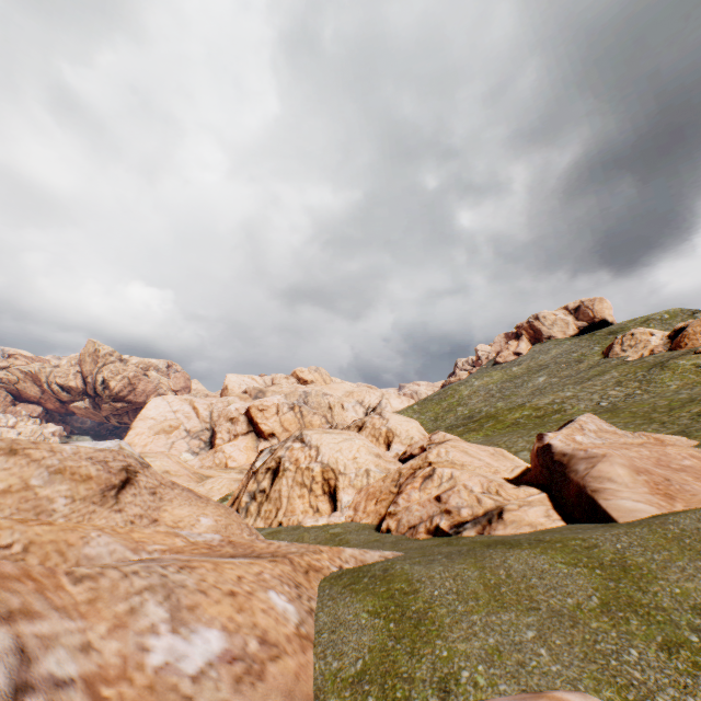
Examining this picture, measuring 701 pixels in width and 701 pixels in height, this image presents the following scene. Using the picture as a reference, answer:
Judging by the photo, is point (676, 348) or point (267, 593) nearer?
point (267, 593)

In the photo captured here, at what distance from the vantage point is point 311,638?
4.66 meters

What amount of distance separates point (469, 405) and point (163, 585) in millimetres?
78852

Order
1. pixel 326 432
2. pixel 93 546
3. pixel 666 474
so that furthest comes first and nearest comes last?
1. pixel 326 432
2. pixel 666 474
3. pixel 93 546

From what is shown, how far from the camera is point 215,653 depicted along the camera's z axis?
3.68 m

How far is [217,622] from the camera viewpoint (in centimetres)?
409

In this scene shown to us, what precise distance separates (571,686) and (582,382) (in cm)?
6721

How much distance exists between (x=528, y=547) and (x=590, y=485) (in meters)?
4.60

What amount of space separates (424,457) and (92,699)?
53.0 feet

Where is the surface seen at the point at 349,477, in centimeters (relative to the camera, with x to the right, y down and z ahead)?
(-3, 759, 2103)

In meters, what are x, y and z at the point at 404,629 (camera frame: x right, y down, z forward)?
(0.70, 3.60, 4.53)

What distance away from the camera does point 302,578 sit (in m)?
6.40

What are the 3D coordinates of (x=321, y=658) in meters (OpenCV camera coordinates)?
(-0.35, 3.75, 4.26)

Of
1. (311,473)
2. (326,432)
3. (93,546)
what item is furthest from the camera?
(326,432)

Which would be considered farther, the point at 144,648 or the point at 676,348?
the point at 676,348

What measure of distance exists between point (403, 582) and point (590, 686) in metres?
2.74

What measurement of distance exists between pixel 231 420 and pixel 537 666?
259ft

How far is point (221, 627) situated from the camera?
4055 millimetres

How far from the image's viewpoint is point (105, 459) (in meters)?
11.3

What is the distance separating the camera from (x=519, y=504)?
11102mm

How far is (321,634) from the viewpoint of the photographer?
4.73 m

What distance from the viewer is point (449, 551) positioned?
26.4 feet

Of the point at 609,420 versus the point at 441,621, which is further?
the point at 609,420
